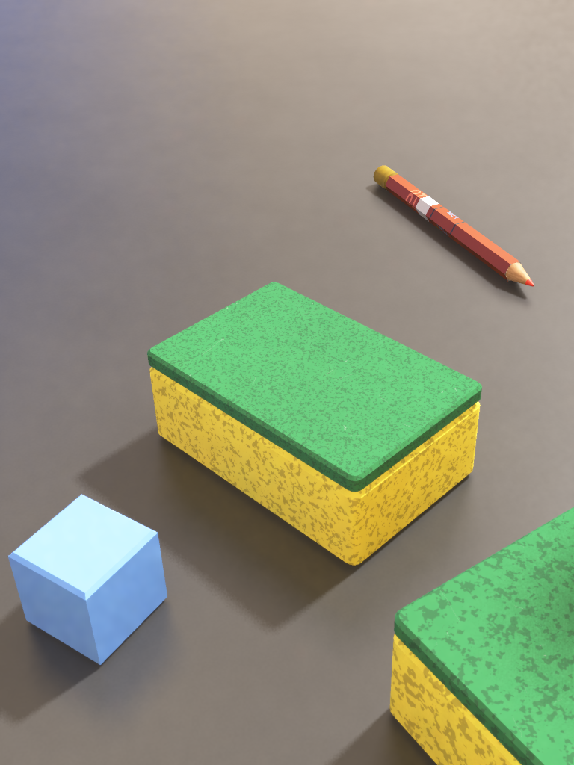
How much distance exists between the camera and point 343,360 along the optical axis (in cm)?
31.6

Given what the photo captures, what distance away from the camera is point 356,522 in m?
0.28

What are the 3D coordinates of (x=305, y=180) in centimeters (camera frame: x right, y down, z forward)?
(0.9, -10.2, 50.4)

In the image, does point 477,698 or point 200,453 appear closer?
point 477,698

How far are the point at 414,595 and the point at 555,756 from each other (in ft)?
0.28

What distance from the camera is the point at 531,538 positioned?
251 mm

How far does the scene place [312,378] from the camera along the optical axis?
309 mm

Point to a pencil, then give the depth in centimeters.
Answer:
(452, 226), 44.5 centimeters

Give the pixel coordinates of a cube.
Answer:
[90, 577]

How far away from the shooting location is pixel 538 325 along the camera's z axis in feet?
1.29

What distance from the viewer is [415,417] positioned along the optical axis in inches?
11.52

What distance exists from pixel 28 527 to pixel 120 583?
61 millimetres

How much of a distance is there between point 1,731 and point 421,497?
0.14m

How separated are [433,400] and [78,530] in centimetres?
11.0

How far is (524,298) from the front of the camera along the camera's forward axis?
41.0cm

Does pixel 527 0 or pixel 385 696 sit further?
pixel 527 0

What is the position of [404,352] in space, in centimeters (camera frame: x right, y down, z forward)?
(3.8, -0.9, 31.9)

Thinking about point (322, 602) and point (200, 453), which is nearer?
point (322, 602)

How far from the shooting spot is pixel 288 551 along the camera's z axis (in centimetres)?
30.1
